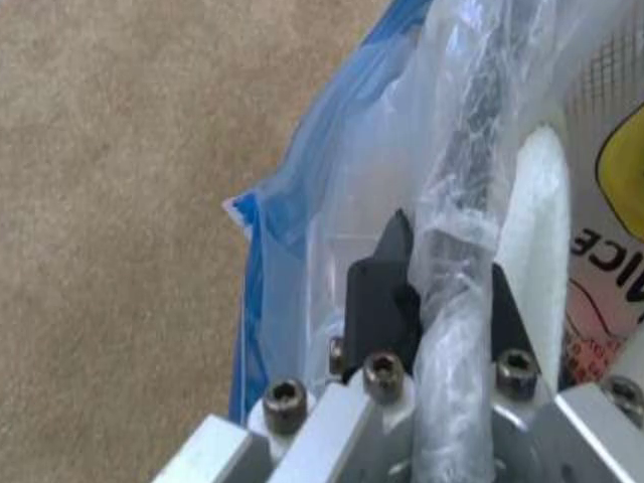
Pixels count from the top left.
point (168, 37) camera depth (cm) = 56.7
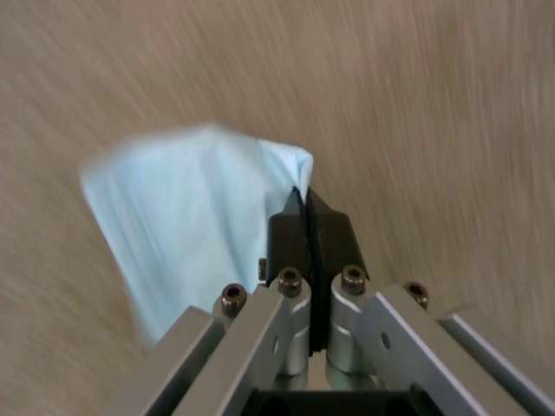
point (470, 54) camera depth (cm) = 15.2
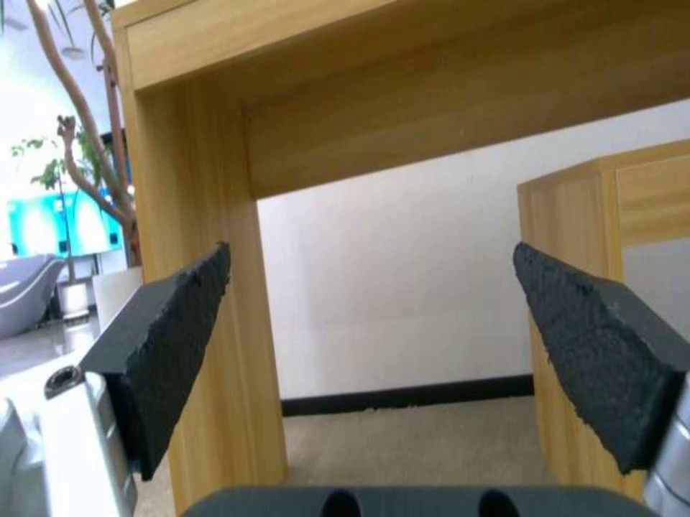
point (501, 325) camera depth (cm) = 103.3
